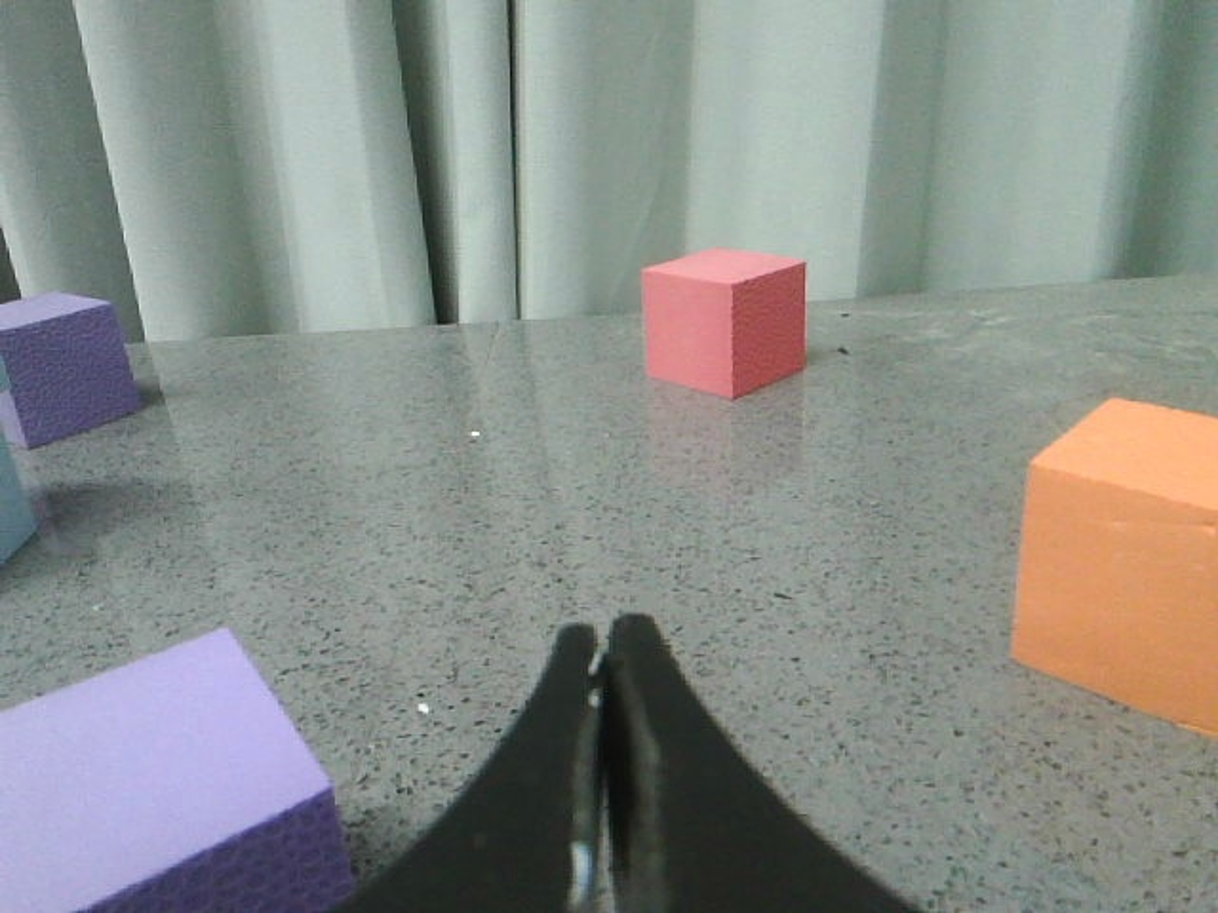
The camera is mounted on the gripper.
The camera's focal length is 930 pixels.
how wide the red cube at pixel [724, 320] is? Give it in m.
Around 0.084 meters, I'd say.

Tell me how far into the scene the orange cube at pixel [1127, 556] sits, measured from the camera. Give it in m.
I'd estimate 0.232 meters.

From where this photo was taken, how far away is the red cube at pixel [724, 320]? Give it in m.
The red cube at pixel [724, 320] sits about 0.457 meters away.

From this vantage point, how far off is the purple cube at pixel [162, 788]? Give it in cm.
15.3 centimeters.

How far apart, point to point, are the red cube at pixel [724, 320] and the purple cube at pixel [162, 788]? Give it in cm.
Around 34.9 centimeters, point to point.

